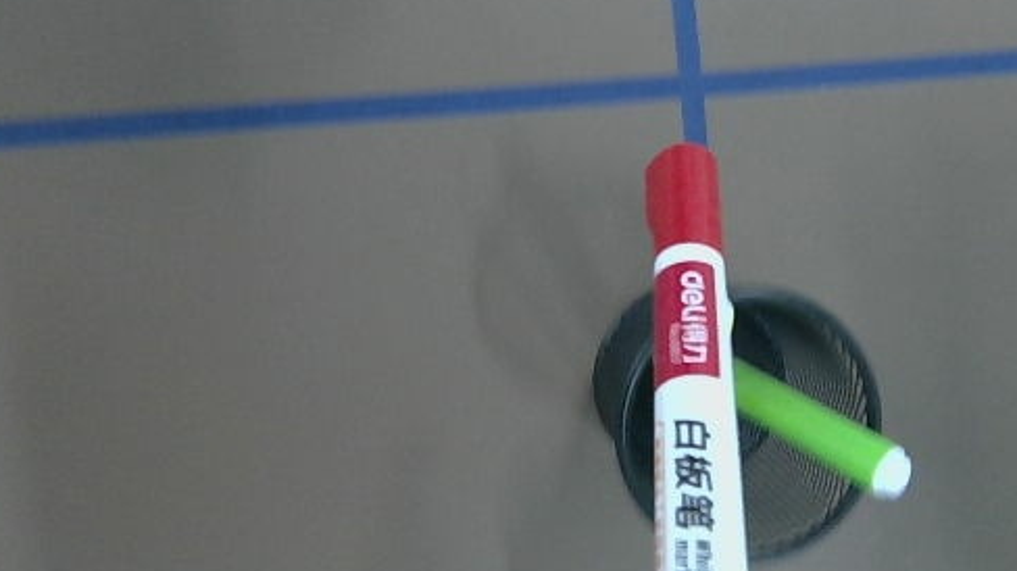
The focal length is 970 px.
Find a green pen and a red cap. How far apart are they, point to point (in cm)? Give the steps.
Green pen: pixel (861, 455), depth ≈ 30.7 cm
Red cap: pixel (682, 184), depth ≈ 21.3 cm
Offset in the image plane ≈ 10.0 cm
Depth offset = 30.7 − 21.3 = 9.4 cm
Total distance = √(offset in the image plane² + depth offset²) = √(10.0² + 9.4²) = 13.7 cm
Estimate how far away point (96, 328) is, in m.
0.376
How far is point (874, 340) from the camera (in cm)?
42.6
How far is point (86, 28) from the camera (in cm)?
37.1
